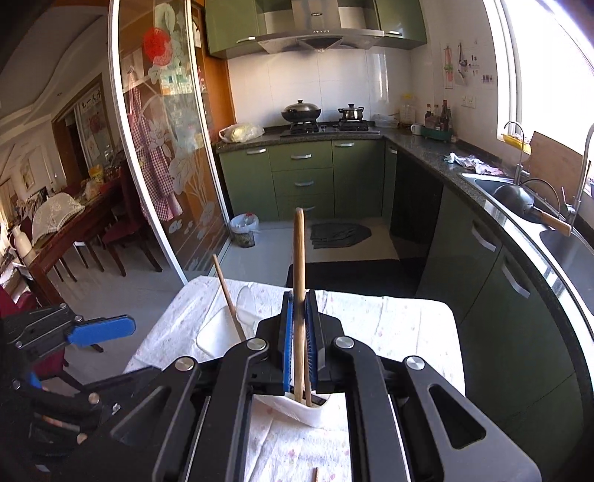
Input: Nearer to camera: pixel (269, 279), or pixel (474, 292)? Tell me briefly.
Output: Pixel (474, 292), I think.
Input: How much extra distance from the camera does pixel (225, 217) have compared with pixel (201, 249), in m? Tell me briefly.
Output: Estimated 0.37 m.
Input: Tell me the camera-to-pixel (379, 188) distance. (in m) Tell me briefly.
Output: Around 1.69 m.
